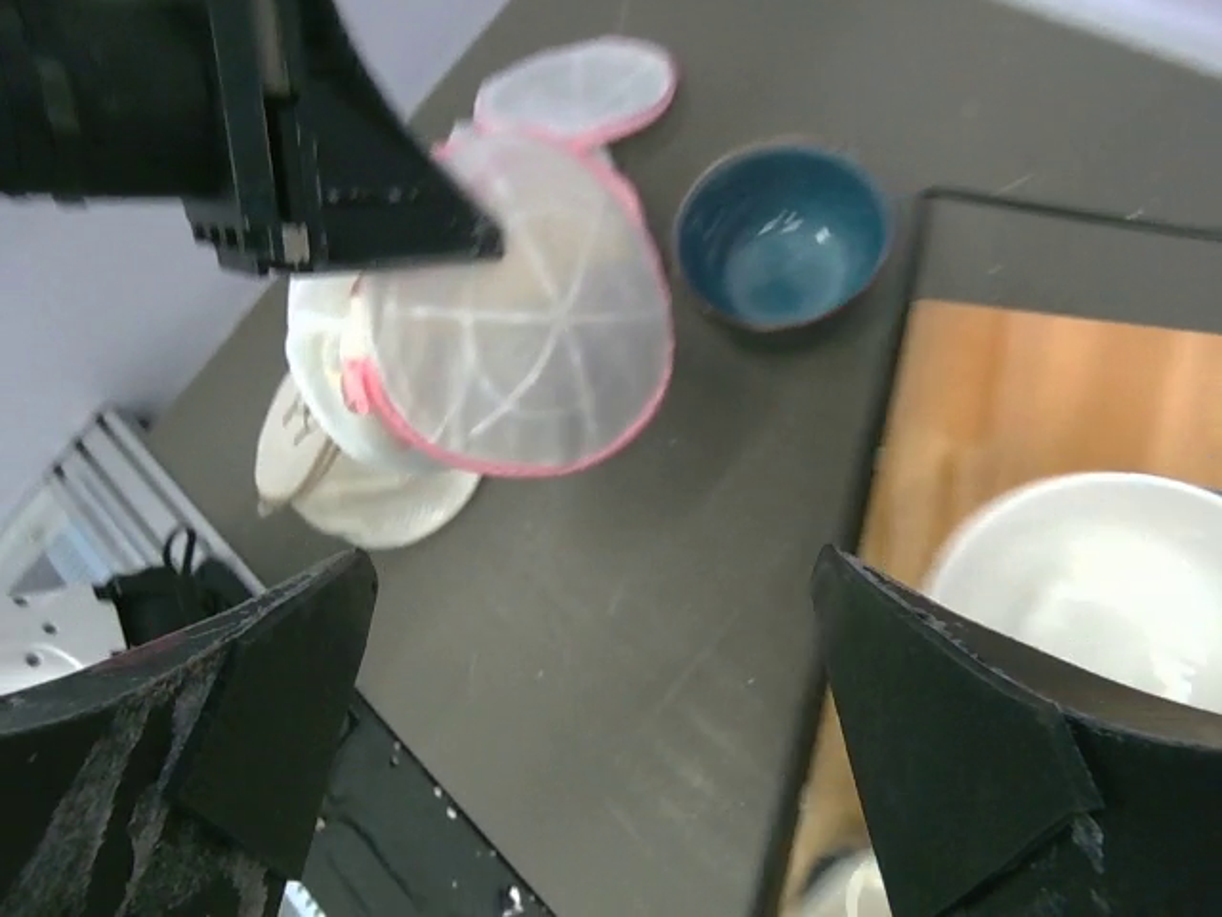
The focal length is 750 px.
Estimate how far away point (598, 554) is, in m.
0.52
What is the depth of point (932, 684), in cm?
9.8
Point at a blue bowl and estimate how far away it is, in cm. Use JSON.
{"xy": [783, 230], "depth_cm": 53.9}
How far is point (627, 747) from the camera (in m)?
0.48
